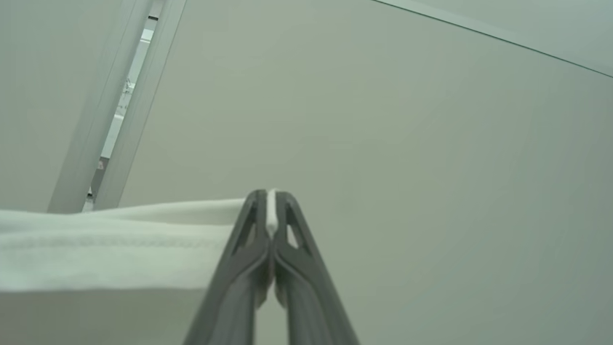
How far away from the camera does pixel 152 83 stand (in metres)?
0.443

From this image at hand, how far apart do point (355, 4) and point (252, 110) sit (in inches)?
8.05

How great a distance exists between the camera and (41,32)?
0.428 meters

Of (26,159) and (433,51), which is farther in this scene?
(433,51)

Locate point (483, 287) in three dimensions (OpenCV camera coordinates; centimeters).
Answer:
(23.4, 15.3, 50.9)

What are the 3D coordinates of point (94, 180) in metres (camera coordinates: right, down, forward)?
(-0.269, 0.011, 0.424)

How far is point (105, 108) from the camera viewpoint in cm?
42.8

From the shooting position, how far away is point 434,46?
1.683 ft

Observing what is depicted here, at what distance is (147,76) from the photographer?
44.2 cm

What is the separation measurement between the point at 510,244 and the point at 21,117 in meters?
0.669

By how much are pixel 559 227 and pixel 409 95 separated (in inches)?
10.56

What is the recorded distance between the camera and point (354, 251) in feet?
1.591

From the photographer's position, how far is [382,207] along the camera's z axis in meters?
0.498

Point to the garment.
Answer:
(13,245)

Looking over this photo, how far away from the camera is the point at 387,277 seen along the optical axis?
0.491 m

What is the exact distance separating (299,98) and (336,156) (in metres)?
0.092
